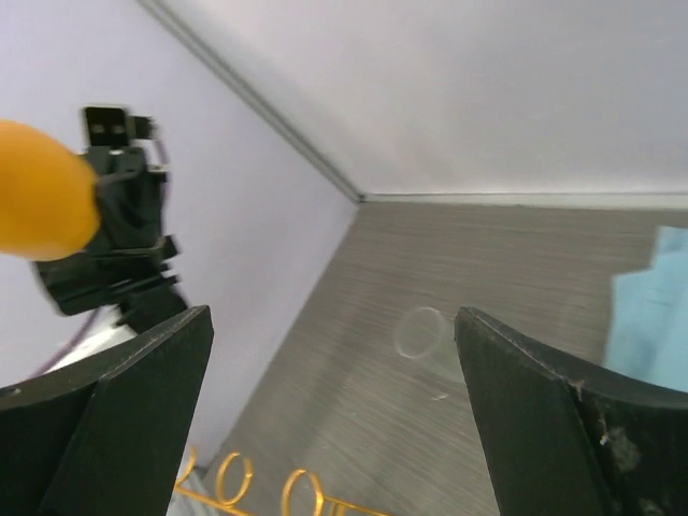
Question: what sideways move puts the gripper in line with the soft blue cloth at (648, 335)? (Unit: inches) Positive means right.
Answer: 12.9

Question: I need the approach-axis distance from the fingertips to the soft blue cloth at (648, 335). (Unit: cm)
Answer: 14.1

